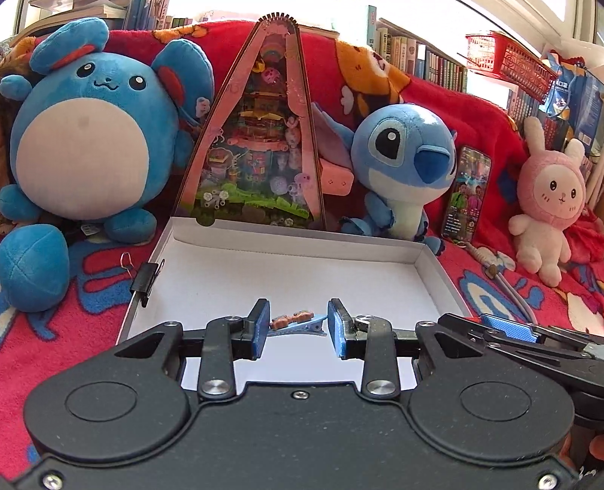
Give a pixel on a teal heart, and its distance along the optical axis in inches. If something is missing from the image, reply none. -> none
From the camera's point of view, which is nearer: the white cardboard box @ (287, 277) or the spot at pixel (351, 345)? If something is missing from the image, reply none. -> spot at pixel (351, 345)
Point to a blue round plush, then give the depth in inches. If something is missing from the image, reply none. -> (87, 151), 7 inches
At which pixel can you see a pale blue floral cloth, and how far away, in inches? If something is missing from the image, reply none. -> none
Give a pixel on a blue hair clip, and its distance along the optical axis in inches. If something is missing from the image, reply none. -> (298, 325), 6 inches
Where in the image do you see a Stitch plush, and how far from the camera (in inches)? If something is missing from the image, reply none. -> (404, 166), 11 inches
